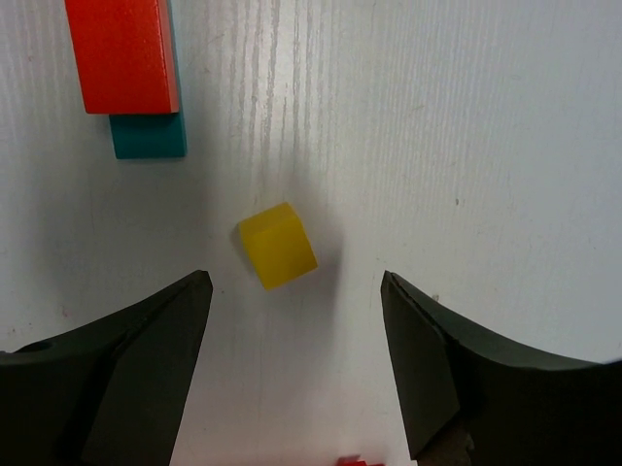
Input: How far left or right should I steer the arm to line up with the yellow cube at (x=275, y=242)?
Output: Left by 0.8 cm.
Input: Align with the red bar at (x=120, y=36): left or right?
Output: Left.
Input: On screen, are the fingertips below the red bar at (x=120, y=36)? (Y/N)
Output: Y.
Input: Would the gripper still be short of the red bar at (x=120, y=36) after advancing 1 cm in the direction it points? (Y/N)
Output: Y.
